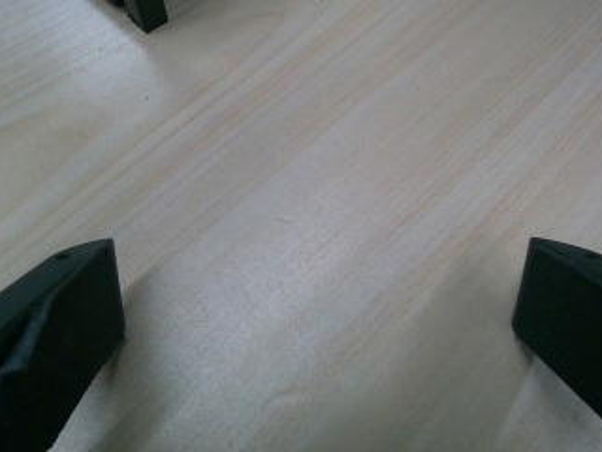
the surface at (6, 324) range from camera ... 60 millimetres.
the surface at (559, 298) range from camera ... 85 millimetres.
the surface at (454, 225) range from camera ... 142 millimetres.
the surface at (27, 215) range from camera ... 137 millimetres.
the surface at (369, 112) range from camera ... 162 millimetres.
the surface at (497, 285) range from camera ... 132 millimetres.
